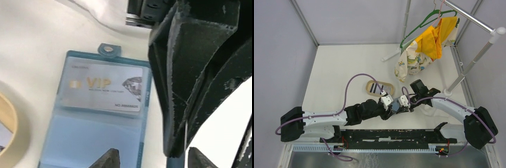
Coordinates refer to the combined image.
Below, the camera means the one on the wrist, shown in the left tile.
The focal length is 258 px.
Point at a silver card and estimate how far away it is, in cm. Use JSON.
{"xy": [105, 85], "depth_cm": 28.8}
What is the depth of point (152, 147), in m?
0.281
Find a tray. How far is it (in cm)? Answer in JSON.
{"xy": [15, 130], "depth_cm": 23.0}
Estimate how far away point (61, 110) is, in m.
0.275
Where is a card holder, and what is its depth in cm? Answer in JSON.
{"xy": [85, 148], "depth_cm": 26.3}
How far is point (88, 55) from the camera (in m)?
0.303
